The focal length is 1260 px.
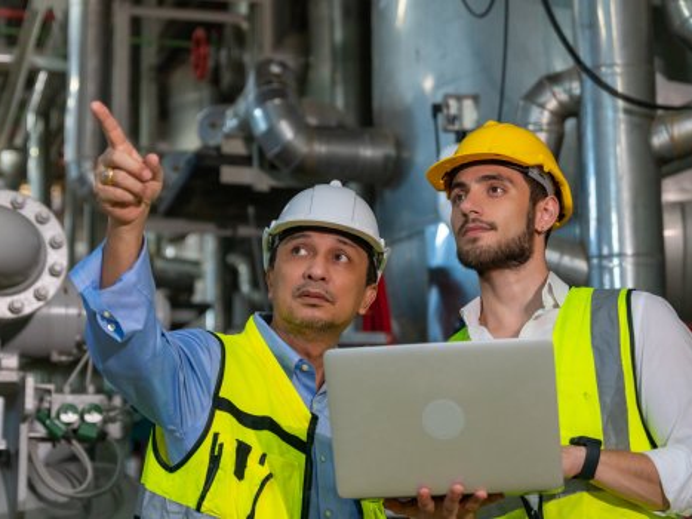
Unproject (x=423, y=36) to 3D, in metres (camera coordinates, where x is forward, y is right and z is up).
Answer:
(6.85, 0.42, 1.21)

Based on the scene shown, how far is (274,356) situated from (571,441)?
73cm

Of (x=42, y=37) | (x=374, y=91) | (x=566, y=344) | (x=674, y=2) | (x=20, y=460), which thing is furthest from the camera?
(x=42, y=37)

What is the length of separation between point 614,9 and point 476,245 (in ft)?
10.4

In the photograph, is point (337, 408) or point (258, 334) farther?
point (258, 334)

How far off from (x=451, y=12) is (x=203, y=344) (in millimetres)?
4218

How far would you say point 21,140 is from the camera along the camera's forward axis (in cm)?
1282

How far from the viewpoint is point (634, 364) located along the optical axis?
8.78ft

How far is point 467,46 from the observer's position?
662 centimetres

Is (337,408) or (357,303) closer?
(337,408)

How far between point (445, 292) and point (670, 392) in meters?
3.62

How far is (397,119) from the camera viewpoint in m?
7.03

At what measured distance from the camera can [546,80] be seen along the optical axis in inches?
235

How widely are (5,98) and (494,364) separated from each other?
26.9 feet

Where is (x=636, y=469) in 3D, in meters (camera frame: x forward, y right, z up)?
(2.47, 0.57, -0.41)

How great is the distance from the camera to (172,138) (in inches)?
479

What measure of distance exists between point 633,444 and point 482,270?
0.53 metres

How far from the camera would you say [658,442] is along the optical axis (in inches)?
104

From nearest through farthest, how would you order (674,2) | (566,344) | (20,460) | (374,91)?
(566,344) < (20,460) < (674,2) < (374,91)

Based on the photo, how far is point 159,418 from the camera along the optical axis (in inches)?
106

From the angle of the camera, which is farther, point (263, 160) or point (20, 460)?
point (263, 160)

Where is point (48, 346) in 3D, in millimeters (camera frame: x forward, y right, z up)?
(5689, -1353, -394)

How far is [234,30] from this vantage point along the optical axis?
33.3 ft
